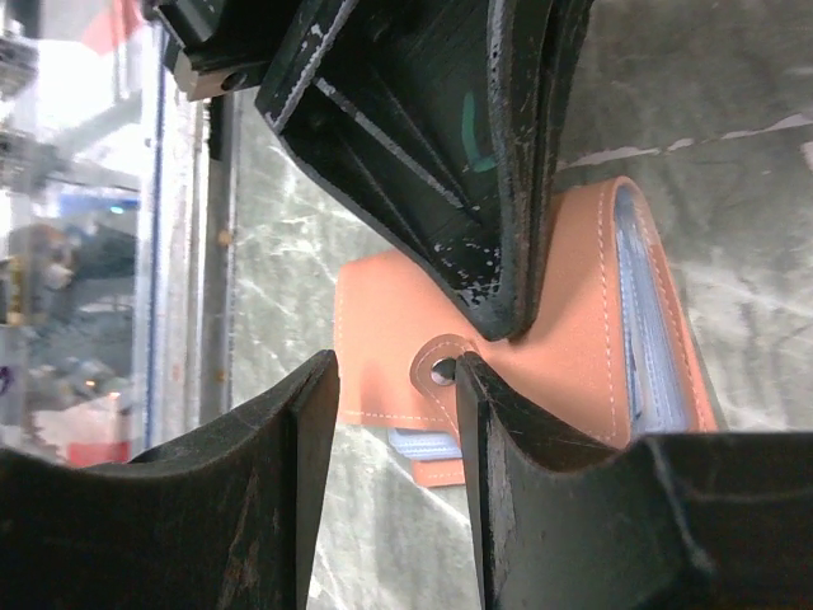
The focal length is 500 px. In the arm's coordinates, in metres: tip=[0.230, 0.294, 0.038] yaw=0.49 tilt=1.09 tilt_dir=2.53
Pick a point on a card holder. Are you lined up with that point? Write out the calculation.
Card holder: at (605, 359)
Where the gripper would land, going straight down: (423, 356)
Error right in the picture: about 0.054 m
Error up in the picture: about 0.002 m
Picture right, in the arm's axes = (cos(yaw), sin(yaw)) = (cos(0.49), sin(0.49)) = (0.882, 0.471)
Picture up, in the arm's axes = (-sin(yaw), cos(yaw)) = (-0.471, 0.882)
Move = error right * picture right + error up * picture up = 0.054 * (0.882, 0.471) + 0.002 * (-0.471, 0.882) = (0.047, 0.027) m
Target = tip + move = (0.230, 0.294) + (0.047, 0.027) = (0.277, 0.321) m
Length of the move = sqrt(0.047^2 + 0.027^2) = 0.054 m
Lined up (within 0.02 m)? 0.054 >= 0.02, so no
